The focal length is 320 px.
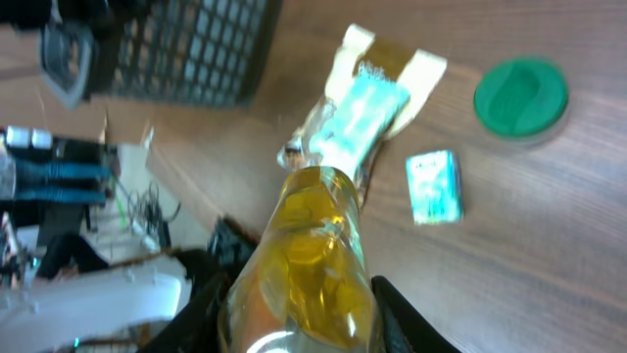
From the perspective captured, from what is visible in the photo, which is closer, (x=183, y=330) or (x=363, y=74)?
(x=183, y=330)

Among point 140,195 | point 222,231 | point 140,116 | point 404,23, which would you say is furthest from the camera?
point 140,195

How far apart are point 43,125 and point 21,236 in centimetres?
296.4

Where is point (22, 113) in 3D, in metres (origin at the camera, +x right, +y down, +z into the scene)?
(-0.618, -0.132, 0.674)

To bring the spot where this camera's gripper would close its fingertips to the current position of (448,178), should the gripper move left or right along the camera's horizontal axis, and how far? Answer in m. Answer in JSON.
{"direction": "right", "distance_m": 0.149}

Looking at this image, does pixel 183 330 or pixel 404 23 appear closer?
pixel 183 330

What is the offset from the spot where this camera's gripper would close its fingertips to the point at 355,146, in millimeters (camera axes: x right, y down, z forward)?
(54, -70, 294)

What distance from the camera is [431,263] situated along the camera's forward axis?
0.375m

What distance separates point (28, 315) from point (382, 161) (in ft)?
1.341

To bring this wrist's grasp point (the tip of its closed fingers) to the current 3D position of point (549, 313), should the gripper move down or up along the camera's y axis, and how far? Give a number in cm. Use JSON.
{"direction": "down", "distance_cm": 9.8}

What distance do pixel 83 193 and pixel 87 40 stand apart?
3.362 meters

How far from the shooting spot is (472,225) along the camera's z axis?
0.348m

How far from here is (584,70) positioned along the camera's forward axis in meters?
0.295

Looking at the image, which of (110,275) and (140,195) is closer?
(110,275)

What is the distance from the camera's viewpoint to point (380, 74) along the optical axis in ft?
1.359

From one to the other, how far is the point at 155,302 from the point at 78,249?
178.3cm

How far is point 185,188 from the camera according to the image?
0.743 metres

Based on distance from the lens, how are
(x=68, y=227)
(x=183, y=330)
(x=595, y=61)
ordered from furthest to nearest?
(x=68, y=227) > (x=595, y=61) > (x=183, y=330)

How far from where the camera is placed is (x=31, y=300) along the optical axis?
29.6 cm

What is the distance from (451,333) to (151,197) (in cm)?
266.7

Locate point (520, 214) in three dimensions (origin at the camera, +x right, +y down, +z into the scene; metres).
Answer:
(0.213, 0.040, 0.320)

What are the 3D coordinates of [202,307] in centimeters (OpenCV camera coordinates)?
(-2.5, 3.0, 7.2)

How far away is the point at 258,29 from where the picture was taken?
0.541 meters

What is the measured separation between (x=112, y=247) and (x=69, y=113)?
2.528 metres

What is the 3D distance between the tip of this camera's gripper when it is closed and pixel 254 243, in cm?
49.3

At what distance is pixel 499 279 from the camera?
1.079 feet

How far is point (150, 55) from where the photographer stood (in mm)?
428
